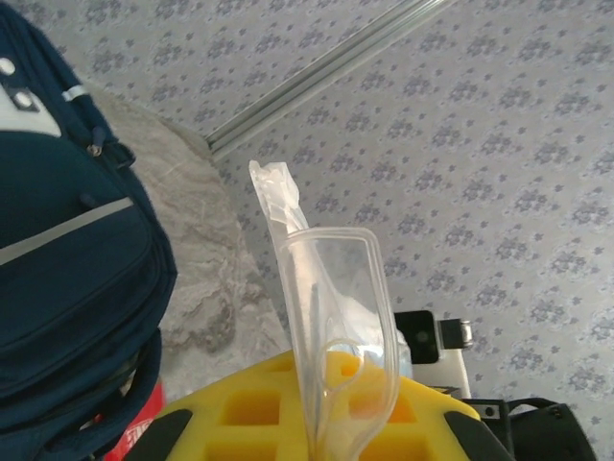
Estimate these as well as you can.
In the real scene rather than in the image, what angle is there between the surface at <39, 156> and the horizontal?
9 degrees

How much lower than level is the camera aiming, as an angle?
18 degrees

